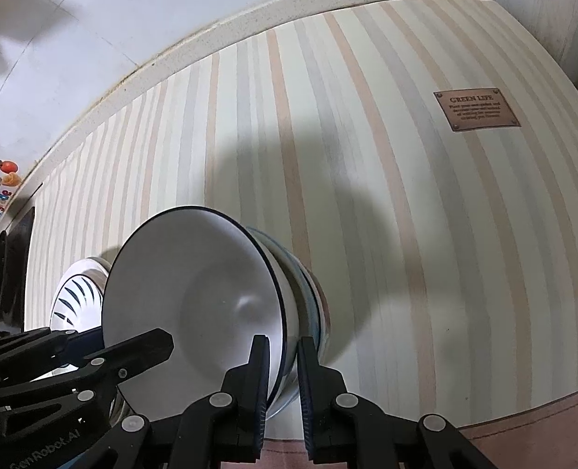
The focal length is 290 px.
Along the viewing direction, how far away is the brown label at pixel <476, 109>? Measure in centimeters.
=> approx. 19.8cm
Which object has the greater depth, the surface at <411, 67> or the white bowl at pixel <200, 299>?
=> the surface at <411, 67>
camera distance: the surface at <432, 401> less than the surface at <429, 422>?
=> no
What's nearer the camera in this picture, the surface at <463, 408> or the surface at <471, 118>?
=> the surface at <463, 408>
